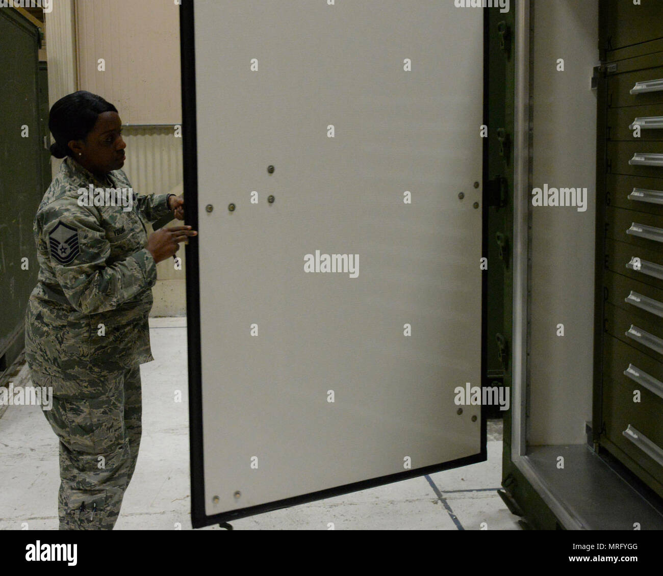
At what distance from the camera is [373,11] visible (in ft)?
8.57

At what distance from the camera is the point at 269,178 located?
252 centimetres

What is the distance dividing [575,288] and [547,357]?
30 cm

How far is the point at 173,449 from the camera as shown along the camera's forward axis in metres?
4.09

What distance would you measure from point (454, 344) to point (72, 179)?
59.1 inches

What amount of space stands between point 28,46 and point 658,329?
5.13 metres

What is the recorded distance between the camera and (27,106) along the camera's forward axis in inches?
227

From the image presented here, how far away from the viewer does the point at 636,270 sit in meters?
2.78

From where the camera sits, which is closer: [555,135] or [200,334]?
[200,334]

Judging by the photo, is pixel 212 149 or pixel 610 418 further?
pixel 610 418

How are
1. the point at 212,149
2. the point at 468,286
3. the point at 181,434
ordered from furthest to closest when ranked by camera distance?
the point at 181,434 → the point at 468,286 → the point at 212,149

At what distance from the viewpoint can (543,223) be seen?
9.88 ft

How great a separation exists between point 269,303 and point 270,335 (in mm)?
111

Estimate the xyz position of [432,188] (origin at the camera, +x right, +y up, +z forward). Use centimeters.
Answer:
(37, 37, 278)

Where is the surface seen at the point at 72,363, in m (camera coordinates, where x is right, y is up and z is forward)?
(-0.85, -0.25, 2.47)

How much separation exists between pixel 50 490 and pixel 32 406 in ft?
4.63

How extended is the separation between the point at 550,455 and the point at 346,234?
1292mm

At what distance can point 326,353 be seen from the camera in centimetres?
269

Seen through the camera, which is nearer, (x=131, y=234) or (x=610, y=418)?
(x=131, y=234)

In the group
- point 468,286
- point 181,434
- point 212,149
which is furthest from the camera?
point 181,434

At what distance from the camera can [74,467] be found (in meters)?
2.53

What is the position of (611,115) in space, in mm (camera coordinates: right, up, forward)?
(1080, 664, 2900)

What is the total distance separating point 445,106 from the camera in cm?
276
